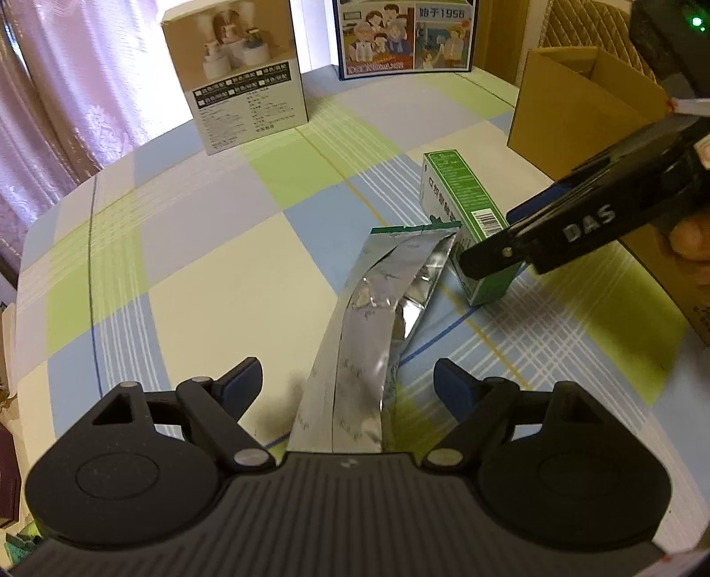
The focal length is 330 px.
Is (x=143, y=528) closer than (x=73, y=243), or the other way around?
(x=143, y=528)

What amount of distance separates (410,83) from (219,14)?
0.301 metres

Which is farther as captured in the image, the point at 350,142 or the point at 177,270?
the point at 350,142

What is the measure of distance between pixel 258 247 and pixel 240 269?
0.083 ft

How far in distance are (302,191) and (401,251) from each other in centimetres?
14.7

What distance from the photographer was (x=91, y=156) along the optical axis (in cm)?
90.5

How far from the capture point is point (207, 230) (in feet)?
0.964

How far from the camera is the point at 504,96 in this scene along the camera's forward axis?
40.6cm

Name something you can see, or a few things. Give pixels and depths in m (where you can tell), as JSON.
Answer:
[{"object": "carton", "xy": [572, 106], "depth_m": 0.231}, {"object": "padded chair", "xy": [595, 31]}, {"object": "checked tablecloth", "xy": [213, 248], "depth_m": 0.280}]

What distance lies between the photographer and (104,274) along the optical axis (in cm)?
27.5

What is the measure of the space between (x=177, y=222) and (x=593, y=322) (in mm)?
397

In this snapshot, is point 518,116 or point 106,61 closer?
point 518,116

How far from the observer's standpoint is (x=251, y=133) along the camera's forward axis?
1.172 ft

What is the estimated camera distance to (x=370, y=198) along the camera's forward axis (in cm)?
30.0

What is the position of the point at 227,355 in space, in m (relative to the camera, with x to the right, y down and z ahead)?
(-0.088, 0.055, 0.226)

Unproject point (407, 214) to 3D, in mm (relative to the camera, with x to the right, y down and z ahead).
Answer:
(52, -58, 285)

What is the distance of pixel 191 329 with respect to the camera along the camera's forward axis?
0.239 m

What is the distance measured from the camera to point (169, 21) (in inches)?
8.21
